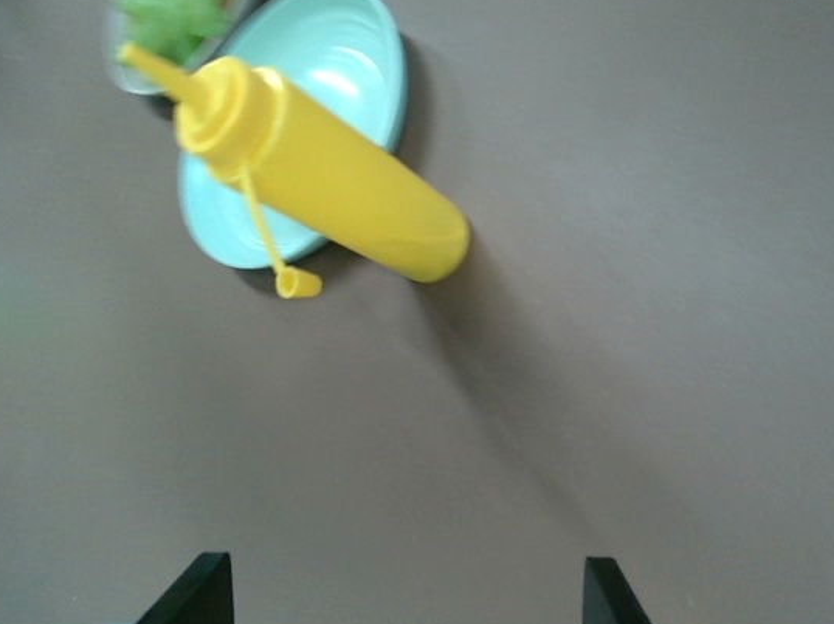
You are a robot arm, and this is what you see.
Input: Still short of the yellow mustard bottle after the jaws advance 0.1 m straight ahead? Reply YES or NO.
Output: NO
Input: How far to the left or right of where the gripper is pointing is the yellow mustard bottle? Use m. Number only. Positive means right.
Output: -0.051
